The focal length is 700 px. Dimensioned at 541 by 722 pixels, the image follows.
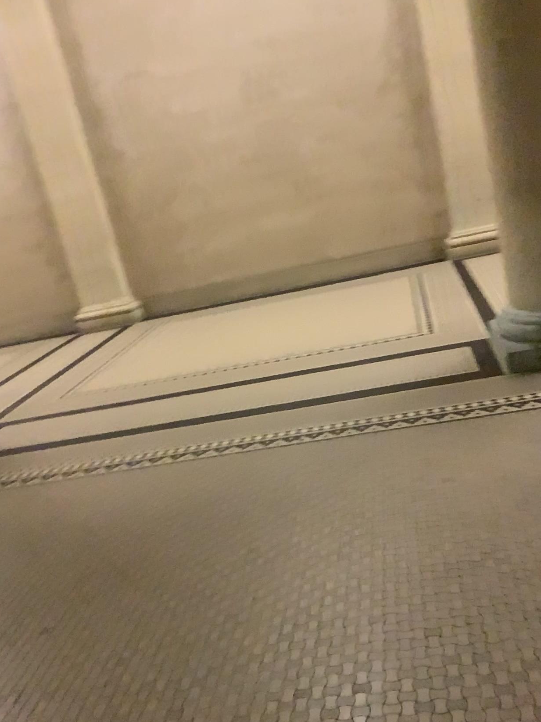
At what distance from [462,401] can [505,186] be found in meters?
1.15

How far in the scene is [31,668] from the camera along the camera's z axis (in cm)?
224

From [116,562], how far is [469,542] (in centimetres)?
135

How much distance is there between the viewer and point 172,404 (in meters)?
4.63

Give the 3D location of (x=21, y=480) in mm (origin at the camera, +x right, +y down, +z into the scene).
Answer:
(-1402, 671, 3979)

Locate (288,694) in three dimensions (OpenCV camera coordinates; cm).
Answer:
(5, 88, 186)

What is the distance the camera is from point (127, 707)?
1.96m

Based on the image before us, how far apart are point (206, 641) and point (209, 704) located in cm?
27

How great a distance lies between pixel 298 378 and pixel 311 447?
117 cm

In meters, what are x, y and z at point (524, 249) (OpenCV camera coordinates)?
(1.35, -0.59, 3.69)

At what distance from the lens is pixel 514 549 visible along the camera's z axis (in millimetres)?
2239

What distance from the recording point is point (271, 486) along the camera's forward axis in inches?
123

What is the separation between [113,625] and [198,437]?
5.49 ft

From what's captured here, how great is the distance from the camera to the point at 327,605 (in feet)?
7.20

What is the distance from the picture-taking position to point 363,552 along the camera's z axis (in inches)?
96.0

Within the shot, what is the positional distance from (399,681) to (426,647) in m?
0.14

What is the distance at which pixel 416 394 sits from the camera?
382 centimetres

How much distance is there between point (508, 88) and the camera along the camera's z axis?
11.5 ft
